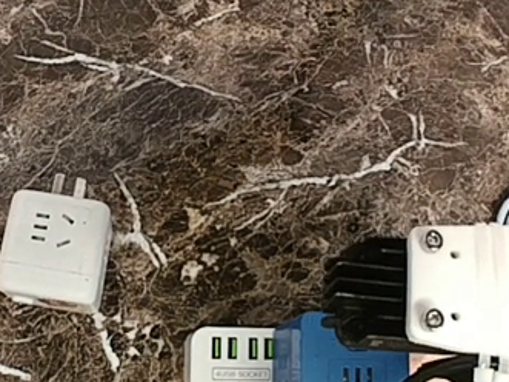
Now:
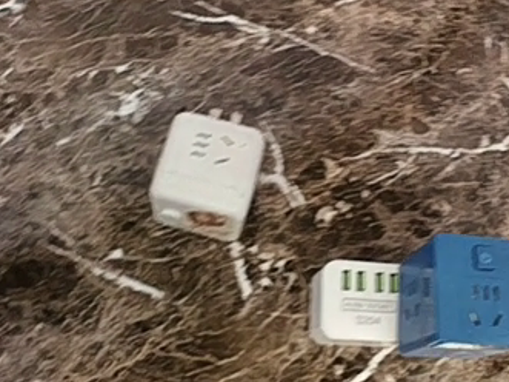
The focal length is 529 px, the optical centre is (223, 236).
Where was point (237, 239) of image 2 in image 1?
[98, 310]
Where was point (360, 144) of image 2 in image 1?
[225, 185]
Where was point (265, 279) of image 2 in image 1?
[132, 349]
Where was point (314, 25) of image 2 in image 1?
[170, 53]
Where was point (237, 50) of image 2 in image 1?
[87, 93]
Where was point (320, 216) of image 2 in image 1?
[185, 273]
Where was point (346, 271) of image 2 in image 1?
[216, 339]
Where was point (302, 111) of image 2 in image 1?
[159, 156]
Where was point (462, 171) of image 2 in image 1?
[340, 201]
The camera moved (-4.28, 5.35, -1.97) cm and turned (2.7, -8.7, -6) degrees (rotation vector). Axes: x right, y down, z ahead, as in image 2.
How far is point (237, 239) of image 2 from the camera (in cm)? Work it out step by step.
In image 1: (98, 310)
Lens distortion: small
With the camera's turn undone = (98, 310) rotated by (-2.7, 8.7, 6) degrees = (172, 324)
Parallax in y = 324 − 239 = 85 px
Pixels from centre = 324 − 236 = 88 px
Depth = (focal length × move down − pixels from centre × move ahead) / parallax = (529 × 5.35 − 88 × (-1.97)) / 85 = (2830.15 − (-173.36)) / 85 = 3003.51 / 85 = 35.3 cm
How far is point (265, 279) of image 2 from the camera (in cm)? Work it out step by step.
In image 1: (132, 349)
Lens distortion: small
With the camera's turn undone = (132, 349) rotated by (-2.7, 8.7, 6) degrees = (200, 367)
Parallax in y = 367 − 279 = 88 px
Pixels from centre = 367 − 236 = 131 px
Depth = (focal length × move down − pixels from centre × move ahead) / parallax = (529 × 5.35 − 131 × (-1.97)) / 88 = (2830.15 − (-258.07)) / 88 = 3088.22 / 88 = 35.1 cm
